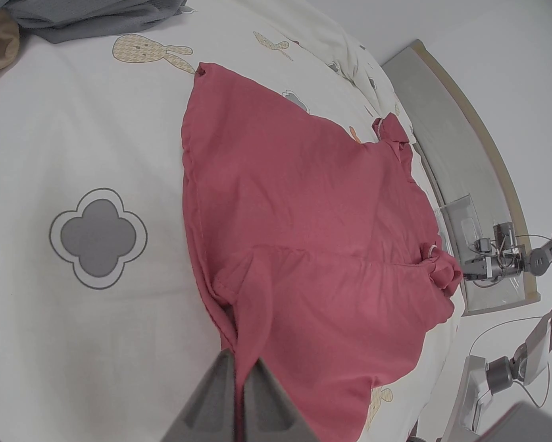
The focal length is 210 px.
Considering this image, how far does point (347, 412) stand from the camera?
0.113 meters

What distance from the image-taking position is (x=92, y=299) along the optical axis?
0.063 m

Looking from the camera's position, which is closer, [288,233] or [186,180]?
[186,180]

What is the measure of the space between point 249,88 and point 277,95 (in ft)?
0.113

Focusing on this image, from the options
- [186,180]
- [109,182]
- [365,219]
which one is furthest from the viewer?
[365,219]

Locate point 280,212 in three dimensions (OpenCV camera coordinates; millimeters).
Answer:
(3, -6, 149)

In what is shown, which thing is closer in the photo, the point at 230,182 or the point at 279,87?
the point at 230,182

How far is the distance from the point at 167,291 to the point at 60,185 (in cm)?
7.9

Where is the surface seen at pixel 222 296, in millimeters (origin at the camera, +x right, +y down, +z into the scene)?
(-26, 38, 97)

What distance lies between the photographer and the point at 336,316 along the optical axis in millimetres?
143

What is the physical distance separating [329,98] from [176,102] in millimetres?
310

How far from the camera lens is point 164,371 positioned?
0.072 metres

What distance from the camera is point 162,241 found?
9.5 cm

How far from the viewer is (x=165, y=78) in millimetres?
137

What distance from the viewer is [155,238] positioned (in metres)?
0.093

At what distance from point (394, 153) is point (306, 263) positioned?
0.389 meters

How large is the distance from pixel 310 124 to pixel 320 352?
206 mm

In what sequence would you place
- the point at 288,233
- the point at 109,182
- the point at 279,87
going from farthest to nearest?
the point at 279,87
the point at 288,233
the point at 109,182

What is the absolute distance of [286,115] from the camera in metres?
0.188

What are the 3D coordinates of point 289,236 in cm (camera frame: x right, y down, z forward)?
(1.0, 1.0, 14.6)

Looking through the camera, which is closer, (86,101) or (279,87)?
(86,101)

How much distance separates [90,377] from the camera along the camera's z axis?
0.160 ft

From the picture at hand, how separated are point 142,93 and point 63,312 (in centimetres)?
14.9
